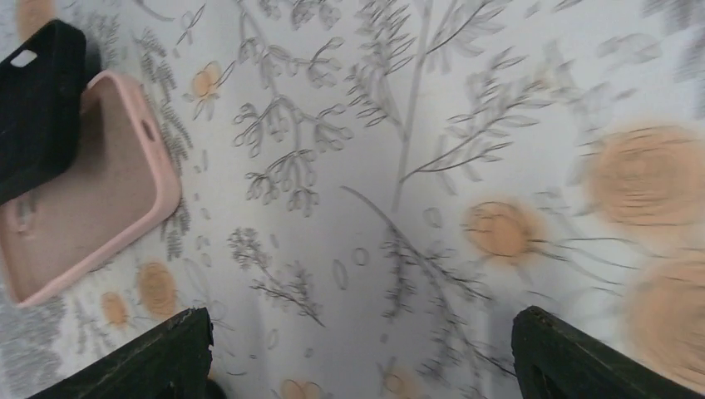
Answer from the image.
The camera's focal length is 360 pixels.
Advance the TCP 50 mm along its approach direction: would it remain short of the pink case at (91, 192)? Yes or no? yes
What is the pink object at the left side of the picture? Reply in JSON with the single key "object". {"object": "phone case"}
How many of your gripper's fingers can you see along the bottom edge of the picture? Two of my gripper's fingers are visible.
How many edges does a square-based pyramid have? Eight edges
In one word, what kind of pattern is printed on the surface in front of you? Floral
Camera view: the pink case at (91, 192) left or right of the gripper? I'd say left.
